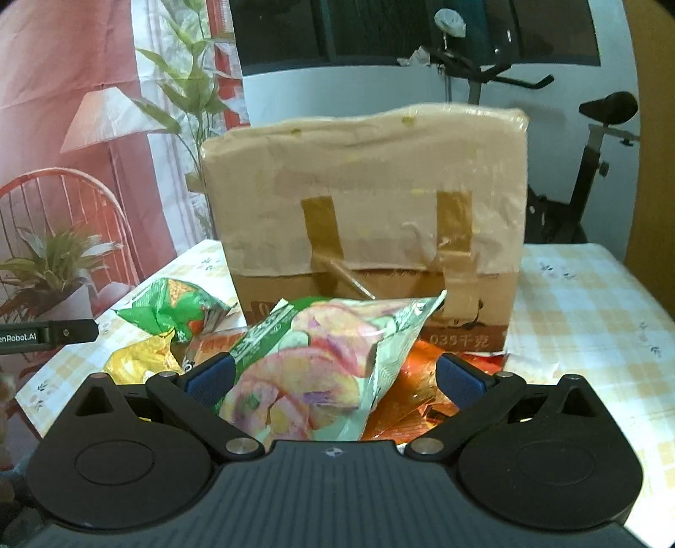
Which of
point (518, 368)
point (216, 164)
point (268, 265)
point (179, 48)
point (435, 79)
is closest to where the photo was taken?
point (518, 368)

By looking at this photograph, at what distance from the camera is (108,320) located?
45.1 cm

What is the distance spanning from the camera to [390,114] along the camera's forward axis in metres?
0.20

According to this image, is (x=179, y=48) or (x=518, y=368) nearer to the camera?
(x=518, y=368)

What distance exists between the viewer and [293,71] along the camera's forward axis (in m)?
1.11

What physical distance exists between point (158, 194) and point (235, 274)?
0.47 meters

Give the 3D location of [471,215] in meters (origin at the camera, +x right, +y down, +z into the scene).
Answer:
(0.106, -0.049, 0.224)

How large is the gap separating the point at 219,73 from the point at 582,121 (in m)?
1.36

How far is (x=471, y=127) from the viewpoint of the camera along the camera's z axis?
0.19 metres

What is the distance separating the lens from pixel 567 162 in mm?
1013

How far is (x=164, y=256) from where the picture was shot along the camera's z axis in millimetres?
675

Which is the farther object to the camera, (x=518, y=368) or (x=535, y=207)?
(x=535, y=207)

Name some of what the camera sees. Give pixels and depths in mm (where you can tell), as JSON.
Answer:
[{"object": "exercise bike", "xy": [591, 160], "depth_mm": 736}, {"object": "orange bag", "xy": [414, 388]}, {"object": "box", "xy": [367, 202], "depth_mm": 245}]

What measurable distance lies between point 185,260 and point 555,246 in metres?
0.75

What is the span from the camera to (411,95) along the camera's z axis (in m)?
1.40

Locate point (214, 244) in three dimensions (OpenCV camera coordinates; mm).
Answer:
(-280, -80, 700)

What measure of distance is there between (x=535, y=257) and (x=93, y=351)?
72.2 cm

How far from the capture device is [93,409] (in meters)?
0.06
